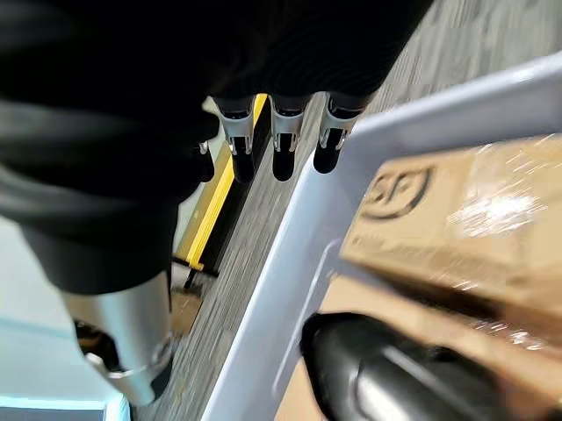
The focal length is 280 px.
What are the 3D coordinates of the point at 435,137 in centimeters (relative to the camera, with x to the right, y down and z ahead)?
(17.5, -9.0, 28.9)

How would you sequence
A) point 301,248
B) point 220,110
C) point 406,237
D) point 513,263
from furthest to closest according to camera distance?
point 301,248 → point 406,237 → point 513,263 → point 220,110

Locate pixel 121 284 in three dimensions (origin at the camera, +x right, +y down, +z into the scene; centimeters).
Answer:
(-3.2, 1.3, 6.0)

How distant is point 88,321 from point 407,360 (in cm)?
25.0

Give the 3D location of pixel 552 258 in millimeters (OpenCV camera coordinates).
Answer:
(185, 22, 178)

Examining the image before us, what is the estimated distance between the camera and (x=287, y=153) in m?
0.16

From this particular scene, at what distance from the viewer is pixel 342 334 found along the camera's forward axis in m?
0.28

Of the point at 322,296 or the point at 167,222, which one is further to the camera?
the point at 322,296

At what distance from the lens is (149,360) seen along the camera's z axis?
3.01 inches

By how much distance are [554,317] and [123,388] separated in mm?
236

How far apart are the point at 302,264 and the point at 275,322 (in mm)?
83

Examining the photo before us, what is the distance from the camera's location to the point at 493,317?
22.4 cm

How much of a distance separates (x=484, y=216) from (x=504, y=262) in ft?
0.14

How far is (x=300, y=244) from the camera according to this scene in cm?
36.9

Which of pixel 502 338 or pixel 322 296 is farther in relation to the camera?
pixel 322 296

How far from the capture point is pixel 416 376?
0.721 ft

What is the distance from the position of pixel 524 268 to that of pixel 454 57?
0.85m

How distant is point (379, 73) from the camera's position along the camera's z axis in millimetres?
82

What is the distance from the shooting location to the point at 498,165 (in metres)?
0.23

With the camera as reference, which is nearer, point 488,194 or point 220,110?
point 220,110

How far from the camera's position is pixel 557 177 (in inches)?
7.55

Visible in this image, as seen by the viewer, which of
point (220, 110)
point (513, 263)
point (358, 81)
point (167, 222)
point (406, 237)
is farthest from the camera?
point (406, 237)

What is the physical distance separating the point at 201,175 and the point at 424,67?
1.05 meters
